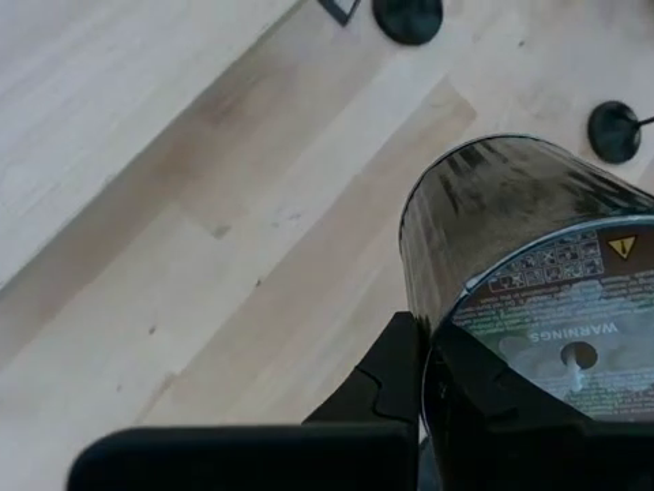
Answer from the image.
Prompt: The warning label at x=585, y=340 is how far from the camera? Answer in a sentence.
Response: The camera sees the warning label at x=585, y=340 at a depth of 10.9 centimeters.

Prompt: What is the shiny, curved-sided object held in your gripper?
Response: It is a shiny cylindrical container with a printed label on its end.

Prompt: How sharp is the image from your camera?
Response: Somewhat soft and blurry

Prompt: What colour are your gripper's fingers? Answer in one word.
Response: Black

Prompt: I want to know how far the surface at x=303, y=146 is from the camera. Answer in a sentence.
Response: The depth at the surface at x=303, y=146 is 37.8 centimeters.

